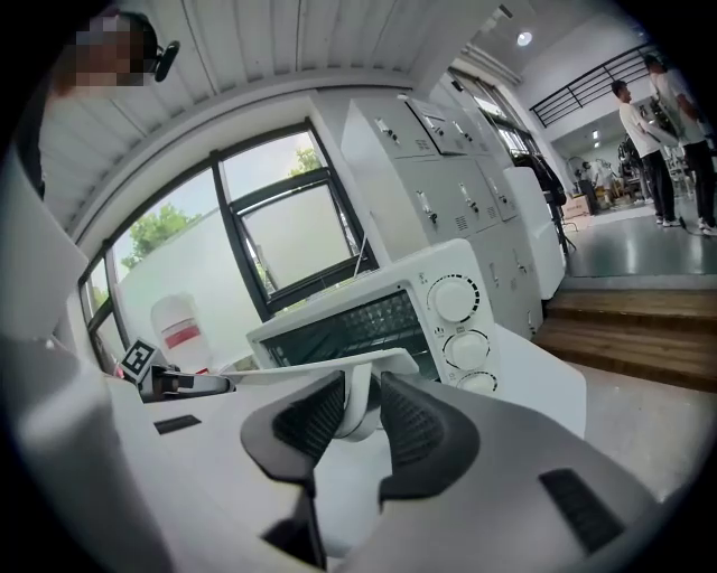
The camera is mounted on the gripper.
**Which sits in front relative to the camera, the spot at column 225, row 219 or the spot at column 353, row 340?**
spot at column 353, row 340

**I want to know how far the spot at column 481, row 326 is from the spot at column 492, row 263. Measure in cm. No need to be exact.**
85

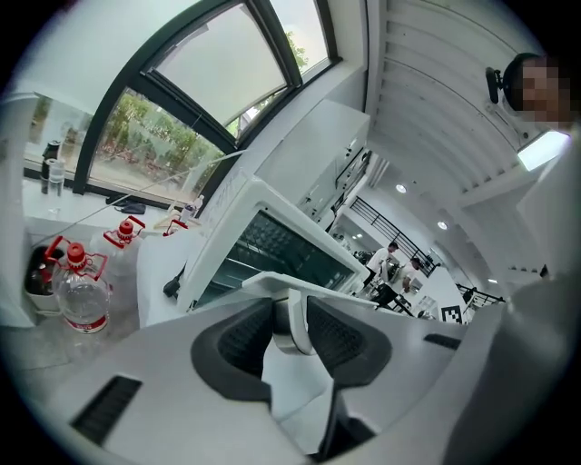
**Which sits in front relative to the camera, the spot at column 262, row 150 or the spot at column 388, row 133?**
spot at column 262, row 150

**I want to know how far the spot at column 165, row 267 is from the spot at column 262, row 150. Measure in cm. No need to be exact.**
101

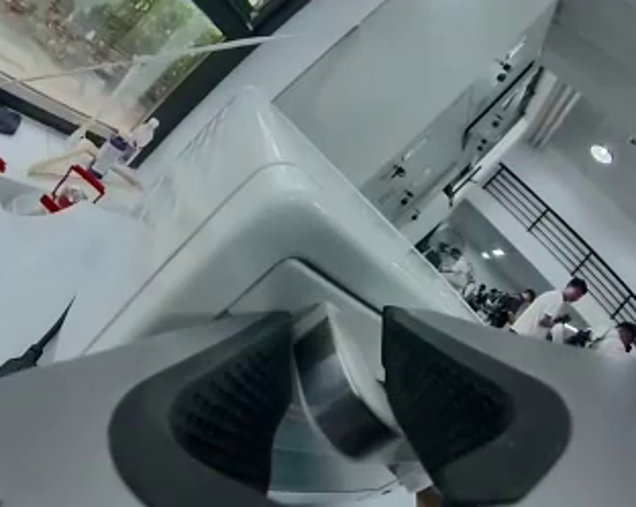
**Which sits in front relative to the camera, the spot at column 526, row 208 or the spot at column 247, row 33?**
spot at column 247, row 33

**I want to know how far the spot at column 78, row 245 is from the spot at column 247, row 33. Measure in cm. No need to be exact.**
95

